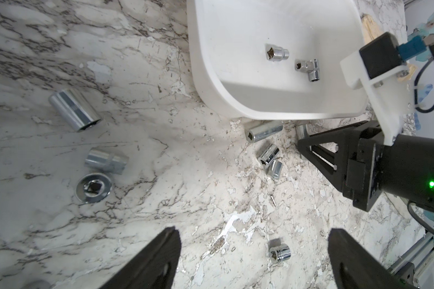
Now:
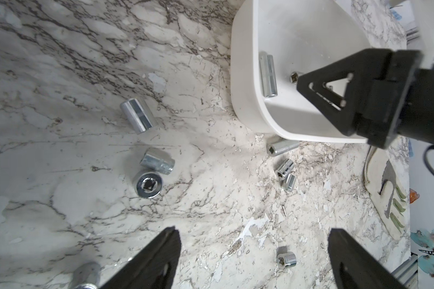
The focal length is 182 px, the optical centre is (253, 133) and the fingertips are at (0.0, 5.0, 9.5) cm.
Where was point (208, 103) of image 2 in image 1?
[168, 90]
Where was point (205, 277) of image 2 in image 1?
[184, 281]
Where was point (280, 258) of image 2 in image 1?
[272, 252]
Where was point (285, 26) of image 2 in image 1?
out of view
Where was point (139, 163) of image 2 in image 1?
[84, 165]
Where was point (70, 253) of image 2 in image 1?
[9, 273]
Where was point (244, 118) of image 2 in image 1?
[212, 104]
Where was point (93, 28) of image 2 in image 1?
[8, 14]
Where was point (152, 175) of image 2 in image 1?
[98, 177]
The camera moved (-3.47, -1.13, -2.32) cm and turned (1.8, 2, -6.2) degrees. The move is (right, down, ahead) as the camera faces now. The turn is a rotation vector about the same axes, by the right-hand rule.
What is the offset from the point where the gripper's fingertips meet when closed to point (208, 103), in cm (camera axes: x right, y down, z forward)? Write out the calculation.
In image 1: (168, 90)
Lens distortion: small
Corrected for the turn = (168, 90) rotated by (-1.8, -2, 6.2) degrees = (166, 86)
Parallax in x = 166 - 208 = -42 px
Pixels from centre = 166 - 253 = -87 px
Depth = (focal length * move right - pixels from centre * move ahead) / parallax = (182 * (-3.47) - (-87) * (-2.32)) / (-42) = (-631.54 - 201.84) / (-42) = -833.38 / (-42) = 19.8 cm
Right of the camera ≈ -4.9 cm
Down from the camera ≈ -3.1 cm
From the fingertips = (right, down, depth) - fingertips = (-4.9, -3.1, 19.8) - (0.0, 5.0, 9.5) = (-4.9, -8.1, 10.3) cm
Between the fingers? no
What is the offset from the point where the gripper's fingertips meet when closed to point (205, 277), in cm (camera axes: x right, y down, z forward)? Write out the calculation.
In image 1: (184, 281)
Lens distortion: small
Corrected for the turn = (184, 281) rotated by (-1.8, -2, 6.2) degrees = (158, 284)
Parallax in x = 158 - 205 = -47 px
Pixels from centre = 158 - 253 = -95 px
Depth = (focal length * move right - pixels from centre * move ahead) / parallax = (182 * (-3.47) - (-95) * (-2.32)) / (-47) = (-631.54 - 220.4) / (-47) = -851.94 / (-47) = 18.1 cm
Right of the camera ≈ -4.8 cm
Down from the camera ≈ 13.4 cm
From the fingertips = (right, down, depth) - fingertips = (-4.8, 13.4, 18.1) - (0.0, 5.0, 9.5) = (-4.8, 8.4, 8.6) cm
Between the fingers? no
